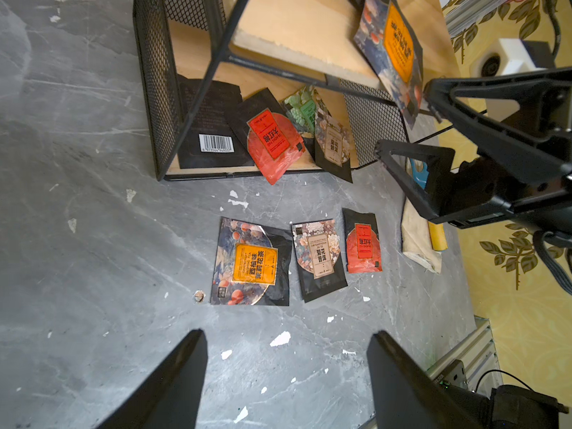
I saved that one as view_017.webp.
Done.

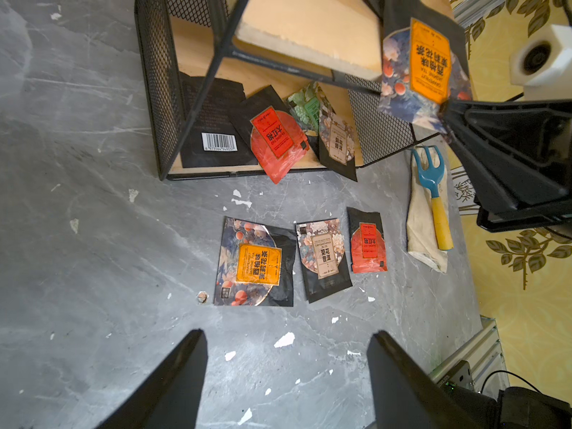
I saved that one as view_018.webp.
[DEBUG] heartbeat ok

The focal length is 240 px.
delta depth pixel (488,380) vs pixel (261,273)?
277 mm

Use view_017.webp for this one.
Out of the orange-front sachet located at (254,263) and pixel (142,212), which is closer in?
Pixel (142,212)

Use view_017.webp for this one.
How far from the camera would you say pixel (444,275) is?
530 mm

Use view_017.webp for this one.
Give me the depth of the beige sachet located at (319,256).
319 mm

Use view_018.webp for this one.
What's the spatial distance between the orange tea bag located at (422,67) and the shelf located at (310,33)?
83 mm

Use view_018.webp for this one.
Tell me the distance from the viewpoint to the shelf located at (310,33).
111 mm

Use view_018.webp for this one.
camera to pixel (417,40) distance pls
150 mm

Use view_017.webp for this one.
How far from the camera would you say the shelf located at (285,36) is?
108 mm

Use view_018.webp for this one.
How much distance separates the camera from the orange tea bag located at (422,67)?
148 mm

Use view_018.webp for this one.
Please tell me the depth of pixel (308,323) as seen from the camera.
289 mm

